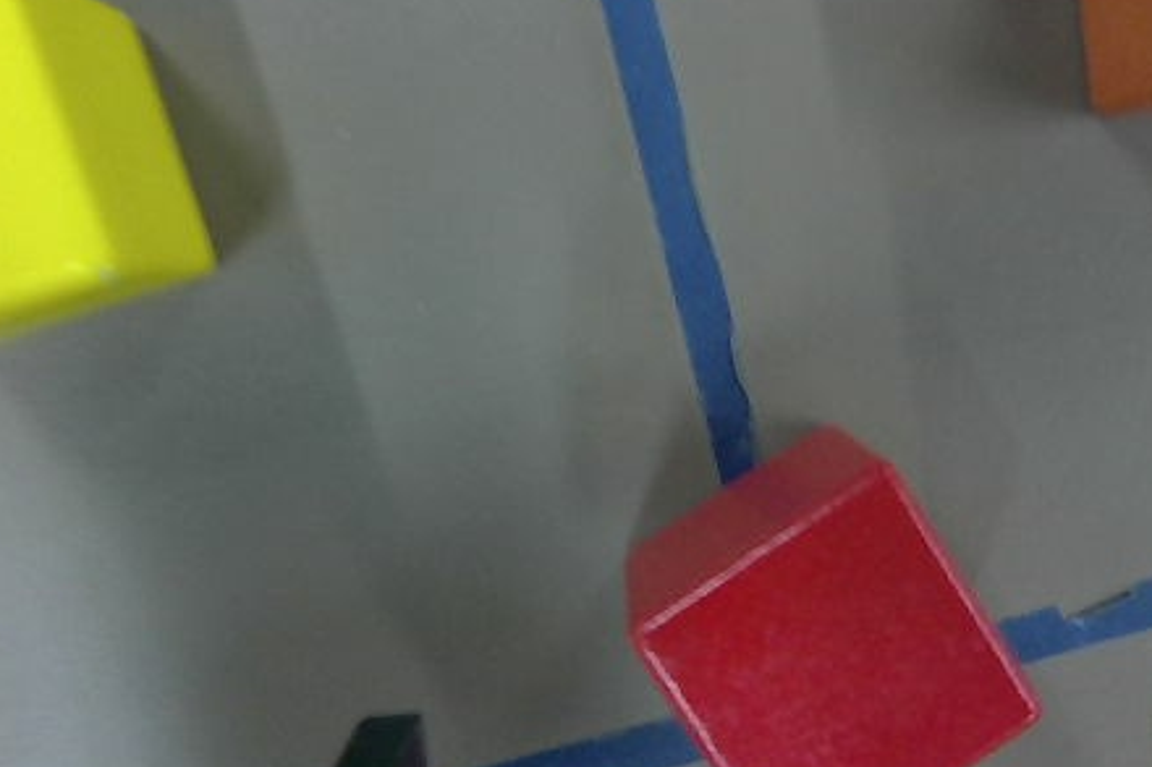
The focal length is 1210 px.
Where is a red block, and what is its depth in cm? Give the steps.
Location: (833, 668)
Endpoints: (690, 729), (948, 564)
Size in the image = sqrt((948 - 690)^2 + (729 - 564)^2) = 306 px
Physical size ≈ 5.3 cm
Distance = focal length * physical size / size in the image = 1210 * 5.3 / 306 = 21.0 cm
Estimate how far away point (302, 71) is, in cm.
24.2
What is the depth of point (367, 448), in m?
0.25
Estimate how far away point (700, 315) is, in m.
0.25
